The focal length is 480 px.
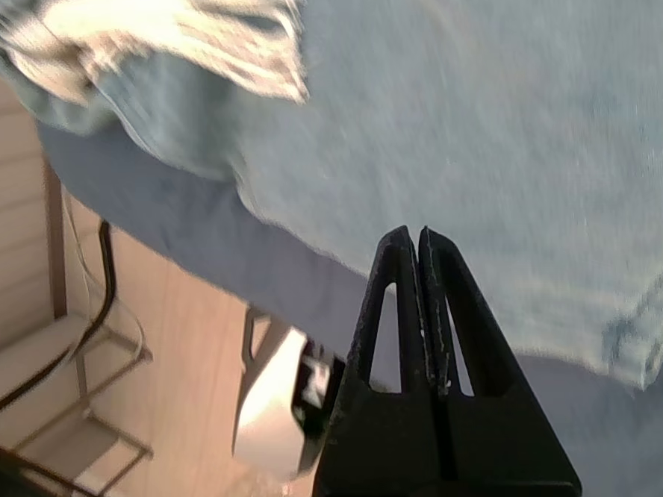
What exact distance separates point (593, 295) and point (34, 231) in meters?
1.531

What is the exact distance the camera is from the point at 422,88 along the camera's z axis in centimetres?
20.5

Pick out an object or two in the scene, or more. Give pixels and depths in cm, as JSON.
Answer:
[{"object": "garment", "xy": [531, 123], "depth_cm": 19.1}]

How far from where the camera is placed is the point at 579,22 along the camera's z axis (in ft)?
0.555

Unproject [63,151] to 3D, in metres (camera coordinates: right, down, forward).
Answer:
(-0.223, -0.081, 0.422)

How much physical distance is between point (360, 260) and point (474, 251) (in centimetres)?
6.3

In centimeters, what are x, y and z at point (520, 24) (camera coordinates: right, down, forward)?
(7.4, -8.8, 18.0)

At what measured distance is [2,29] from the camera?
271 mm

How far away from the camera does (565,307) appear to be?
0.214m

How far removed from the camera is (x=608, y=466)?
293 mm

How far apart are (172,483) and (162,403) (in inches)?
15.56

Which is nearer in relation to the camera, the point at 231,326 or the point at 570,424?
the point at 570,424

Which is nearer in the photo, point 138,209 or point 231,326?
point 138,209

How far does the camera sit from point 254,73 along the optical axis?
21.9 centimetres

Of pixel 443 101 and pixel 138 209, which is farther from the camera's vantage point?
pixel 138 209

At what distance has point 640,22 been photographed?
0.519ft

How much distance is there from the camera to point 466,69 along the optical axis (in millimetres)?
195

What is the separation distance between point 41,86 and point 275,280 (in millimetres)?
182
